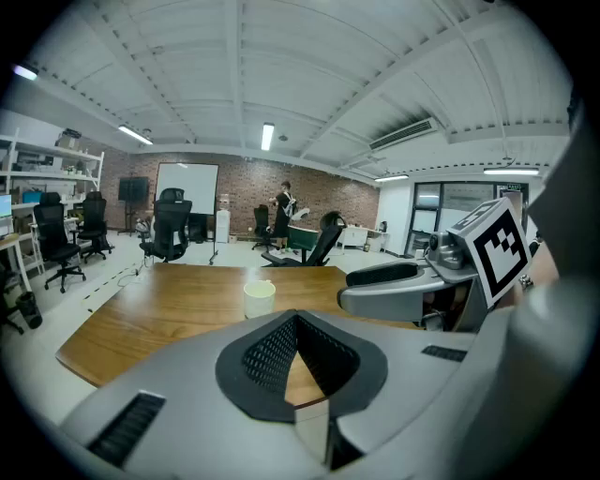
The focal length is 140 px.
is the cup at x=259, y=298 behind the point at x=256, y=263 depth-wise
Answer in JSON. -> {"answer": false}
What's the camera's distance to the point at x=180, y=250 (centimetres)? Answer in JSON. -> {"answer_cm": 144.1}
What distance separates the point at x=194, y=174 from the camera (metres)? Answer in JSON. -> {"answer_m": 2.097}
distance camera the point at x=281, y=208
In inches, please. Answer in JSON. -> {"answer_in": 123.0}
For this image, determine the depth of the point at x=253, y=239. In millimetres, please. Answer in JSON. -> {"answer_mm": 4187}
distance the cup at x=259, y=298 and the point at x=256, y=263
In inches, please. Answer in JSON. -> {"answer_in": 96.2}
